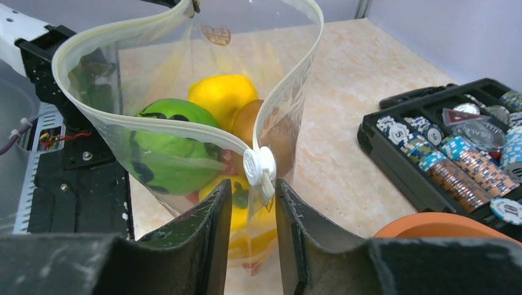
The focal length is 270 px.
How far across, left or right, is the yellow pepper @ (221,93) from the jaws? (in centimeters) Tell me briefly. -> Close to 3.2 cm to the left.
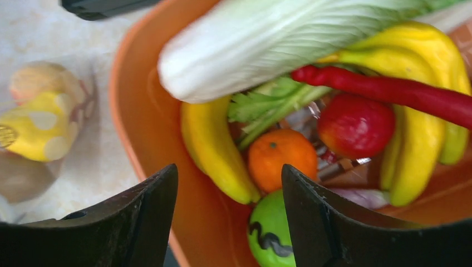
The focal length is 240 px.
How far across, left or right, is the long cabbage @ (256,38) from the jaws? (in centimeters) Tell me briefly. -> Close to 1.9 cm to the right.
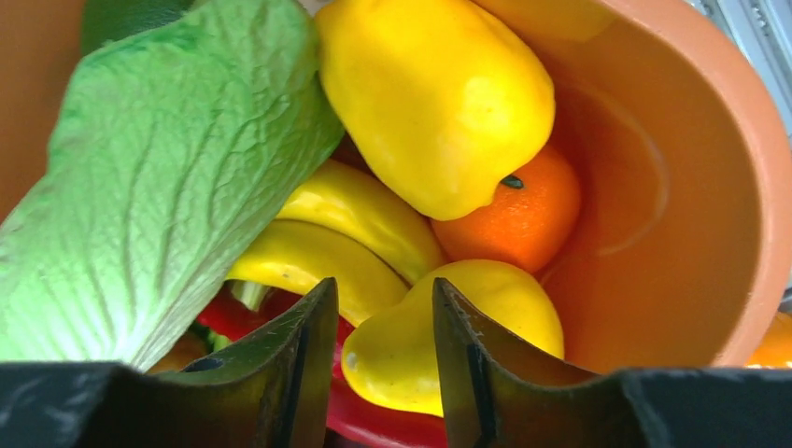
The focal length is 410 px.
How far across, left or right, is the yellow pepper @ (438,83) from the jaws? (in centimeters) Tell me briefly. -> Close to 1.8 cm to the right.
